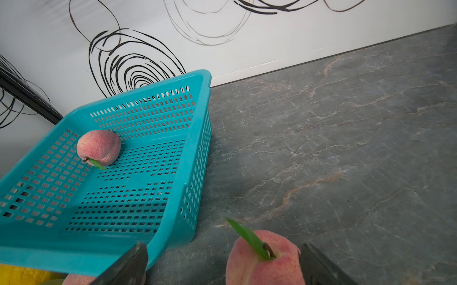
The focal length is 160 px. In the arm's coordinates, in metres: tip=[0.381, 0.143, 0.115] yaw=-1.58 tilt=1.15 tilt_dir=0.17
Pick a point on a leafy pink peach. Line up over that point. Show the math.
Leafy pink peach: at (263, 261)
Where the gripper would land: (243, 243)
Offset right in the picture ≈ 0.013 m
Offset up in the picture ≈ -0.011 m
Picture right, in the arm's axes = (cos(yaw), sin(yaw)) = (cos(-1.58), sin(-1.58)) = (-0.009, -1.000)
Picture up, in the arm's axes = (-sin(yaw), cos(yaw)) = (1.000, -0.009)
Move = offset right × picture right + offset up × picture up = 0.013 × (-0.009, -1.000) + (-0.011) × (1.000, -0.009) = (-0.011, -0.013) m
New position = tip + move = (0.381, 0.143) + (-0.011, -0.013) = (0.370, 0.130) m
Length of the move = √((-0.011)² + (-0.013)²) = 0.017 m
Lined up before moving (within 0.02 m)? 0.017 < 0.02, so yes
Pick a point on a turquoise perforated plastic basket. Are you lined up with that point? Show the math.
Turquoise perforated plastic basket: at (74, 256)
Where the gripper would land: (243, 243)
Offset right in the picture ≈ -0.131 m
Offset up in the picture ≈ -0.010 m
Picture right, in the arm's axes = (cos(yaw), sin(yaw)) = (cos(-1.58), sin(-1.58)) = (-0.009, -1.000)
Picture up, in the arm's axes = (-sin(yaw), cos(yaw)) = (1.000, -0.009)
Move = offset right × picture right + offset up × picture up = -0.131 × (-0.009, -1.000) + (-0.010) × (1.000, -0.009) = (-0.009, 0.131) m
New position = tip + move = (0.381, 0.143) + (-0.009, 0.131) = (0.372, 0.274) m
Length of the move = √((-0.009)² + 0.131²) = 0.131 m
Lined up (within 0.02 m)? 0.131 ≥ 0.02, so no
